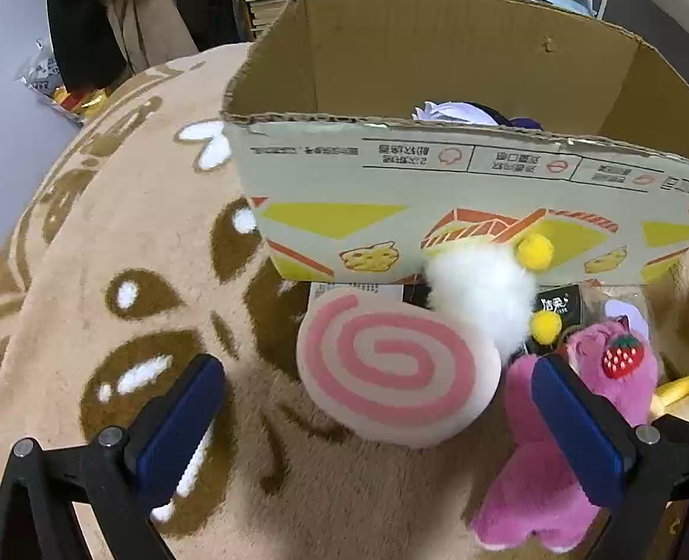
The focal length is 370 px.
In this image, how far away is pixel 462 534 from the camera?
14.0cm

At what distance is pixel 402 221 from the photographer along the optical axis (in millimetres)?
144

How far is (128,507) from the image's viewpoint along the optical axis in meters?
0.05

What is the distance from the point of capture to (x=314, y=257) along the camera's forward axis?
0.573 feet

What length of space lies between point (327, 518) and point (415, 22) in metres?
0.28

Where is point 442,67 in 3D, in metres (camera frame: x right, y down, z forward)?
(0.063, -0.142, 0.210)

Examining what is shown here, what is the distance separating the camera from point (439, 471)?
156mm

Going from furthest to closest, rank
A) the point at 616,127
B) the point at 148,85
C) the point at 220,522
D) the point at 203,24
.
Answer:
1. the point at 203,24
2. the point at 148,85
3. the point at 616,127
4. the point at 220,522

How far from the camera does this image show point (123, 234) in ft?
0.75

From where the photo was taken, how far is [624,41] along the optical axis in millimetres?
156

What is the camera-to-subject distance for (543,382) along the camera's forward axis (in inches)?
3.76

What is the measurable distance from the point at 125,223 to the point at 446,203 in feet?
0.74

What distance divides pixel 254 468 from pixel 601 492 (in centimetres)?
15.6

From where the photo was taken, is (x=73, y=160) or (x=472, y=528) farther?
(x=73, y=160)

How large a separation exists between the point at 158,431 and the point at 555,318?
6.39 inches

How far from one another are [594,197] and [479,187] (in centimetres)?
5.0

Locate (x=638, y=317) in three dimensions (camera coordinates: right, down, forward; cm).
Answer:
(17.0, 2.6, 16.2)

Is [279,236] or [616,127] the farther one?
[616,127]

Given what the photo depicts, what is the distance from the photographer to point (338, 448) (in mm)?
167

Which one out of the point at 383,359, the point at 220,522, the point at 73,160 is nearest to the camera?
the point at 383,359

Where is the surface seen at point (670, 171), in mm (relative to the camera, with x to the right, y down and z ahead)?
(126, -40, 95)

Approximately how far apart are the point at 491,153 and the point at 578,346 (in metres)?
0.09
